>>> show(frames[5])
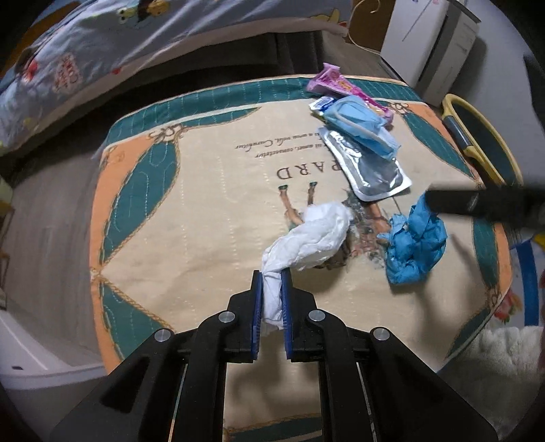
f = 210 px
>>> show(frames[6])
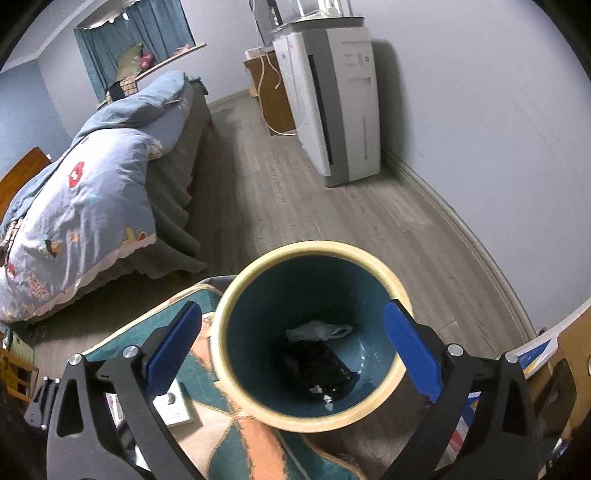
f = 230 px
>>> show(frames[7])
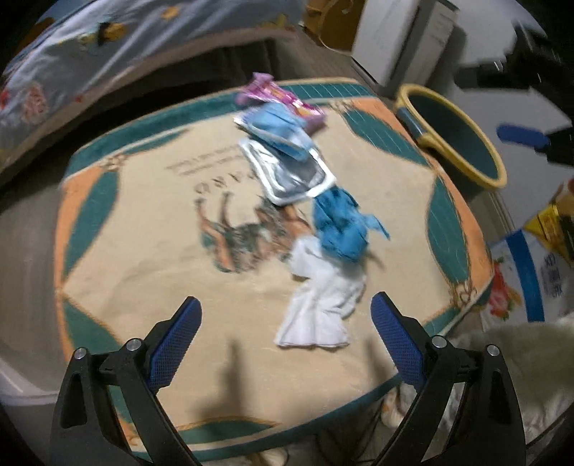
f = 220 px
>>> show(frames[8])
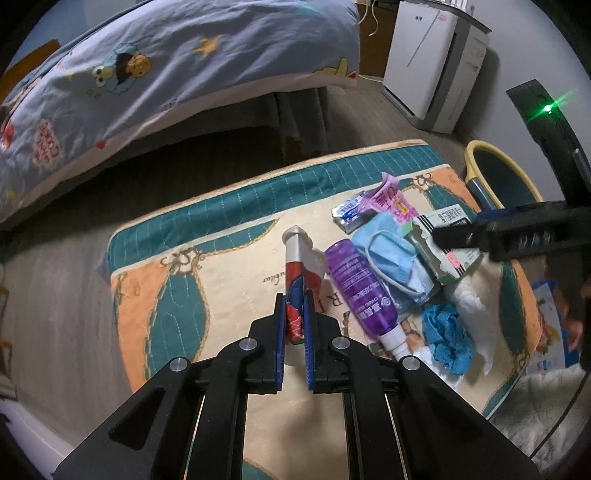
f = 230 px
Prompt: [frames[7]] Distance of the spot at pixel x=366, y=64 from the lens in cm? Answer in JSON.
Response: {"result_cm": 75.3}

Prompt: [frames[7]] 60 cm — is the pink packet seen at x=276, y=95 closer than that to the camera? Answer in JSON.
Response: {"result": true}

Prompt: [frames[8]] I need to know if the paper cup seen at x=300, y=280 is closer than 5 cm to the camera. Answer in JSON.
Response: {"result": false}

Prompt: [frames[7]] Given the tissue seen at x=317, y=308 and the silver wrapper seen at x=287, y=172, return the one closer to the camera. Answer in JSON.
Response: {"result": "tissue"}

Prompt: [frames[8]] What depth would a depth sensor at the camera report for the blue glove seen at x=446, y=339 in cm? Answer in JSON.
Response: {"result_cm": 15.4}

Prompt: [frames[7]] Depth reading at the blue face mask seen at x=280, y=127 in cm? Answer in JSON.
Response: {"result_cm": 18.7}

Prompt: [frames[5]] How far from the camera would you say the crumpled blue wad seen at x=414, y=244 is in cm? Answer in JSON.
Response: {"result_cm": 13.1}

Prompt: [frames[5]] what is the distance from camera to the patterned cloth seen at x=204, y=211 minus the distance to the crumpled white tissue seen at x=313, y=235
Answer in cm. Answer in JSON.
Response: {"result_cm": 3.6}

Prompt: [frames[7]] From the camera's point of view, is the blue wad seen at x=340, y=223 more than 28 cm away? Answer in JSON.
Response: {"result": false}

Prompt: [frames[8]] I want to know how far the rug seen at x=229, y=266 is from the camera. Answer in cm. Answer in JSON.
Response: {"result_cm": 21.6}

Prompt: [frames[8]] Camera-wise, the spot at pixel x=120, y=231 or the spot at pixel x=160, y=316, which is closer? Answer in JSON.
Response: {"result": "spot at pixel x=160, y=316"}

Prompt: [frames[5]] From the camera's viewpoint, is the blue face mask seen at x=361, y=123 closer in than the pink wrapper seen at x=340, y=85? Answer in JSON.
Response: {"result": true}

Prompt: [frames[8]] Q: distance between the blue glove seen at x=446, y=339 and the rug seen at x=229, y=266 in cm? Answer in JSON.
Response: {"result_cm": 21.6}

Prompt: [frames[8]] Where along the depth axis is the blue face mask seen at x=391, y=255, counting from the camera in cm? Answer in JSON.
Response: {"result_cm": 18.5}

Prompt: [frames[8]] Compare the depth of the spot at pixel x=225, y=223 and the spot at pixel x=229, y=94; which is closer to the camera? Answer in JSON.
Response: {"result": "spot at pixel x=225, y=223"}

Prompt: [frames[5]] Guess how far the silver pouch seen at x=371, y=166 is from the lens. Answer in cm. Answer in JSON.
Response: {"result_cm": 17.8}

